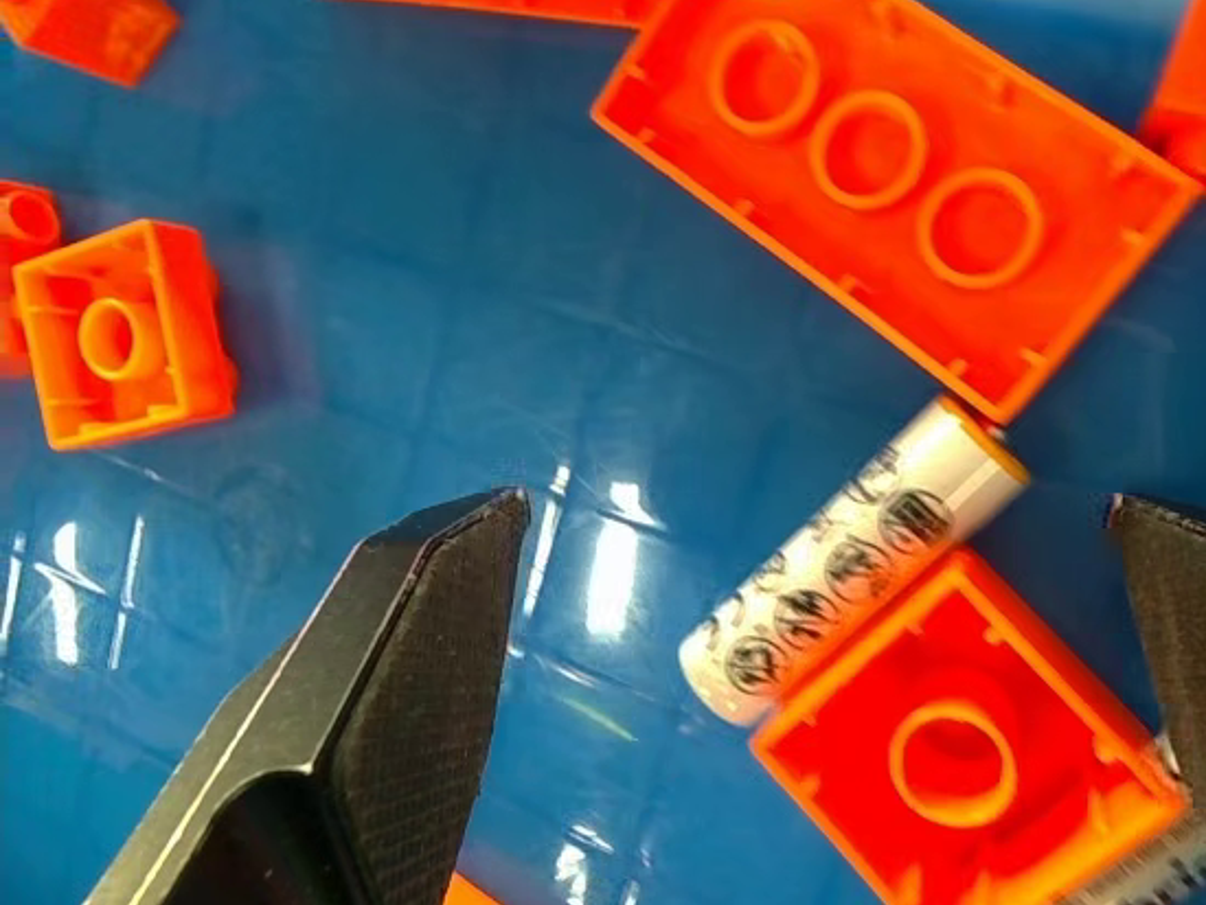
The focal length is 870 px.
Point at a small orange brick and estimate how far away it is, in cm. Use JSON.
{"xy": [961, 757], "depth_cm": 10.2}
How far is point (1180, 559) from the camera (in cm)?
8.7
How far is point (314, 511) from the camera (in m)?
0.144
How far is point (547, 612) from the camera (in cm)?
13.1
